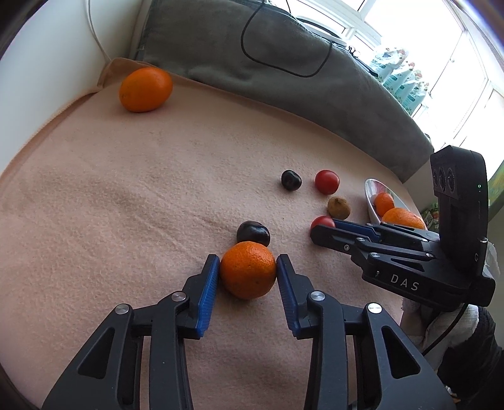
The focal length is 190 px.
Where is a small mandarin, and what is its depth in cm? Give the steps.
Pixel: (248, 278)
Opposite edges: (220, 269), (276, 272)
Apparent size = √((276 - 220)² + (272 - 269)²) = 56 px
True size ≈ 3.3 cm
Depth = focal length × true size / apparent size = 190 × 3.3 / 56 = 11.2 cm
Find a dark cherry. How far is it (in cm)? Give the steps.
Pixel: (254, 232)
Opposite edges: (237, 230), (270, 235)
Apparent size = √((270 - 237)² + (235 - 230)²) = 33 px
True size ≈ 2.5 cm
Depth = focal length × true size / apparent size = 190 × 2.5 / 33 = 14.4 cm
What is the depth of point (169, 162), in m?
0.169
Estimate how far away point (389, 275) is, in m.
0.091
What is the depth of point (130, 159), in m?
0.152
